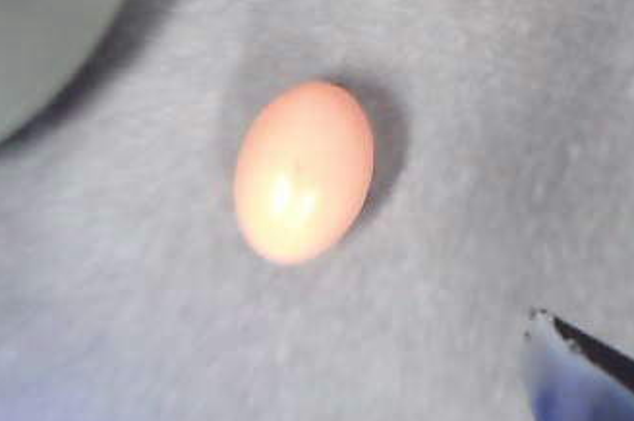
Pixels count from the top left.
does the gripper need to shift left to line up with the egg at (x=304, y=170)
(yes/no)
no

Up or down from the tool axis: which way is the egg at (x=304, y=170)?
down

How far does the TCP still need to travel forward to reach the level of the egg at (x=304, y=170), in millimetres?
about 133 mm

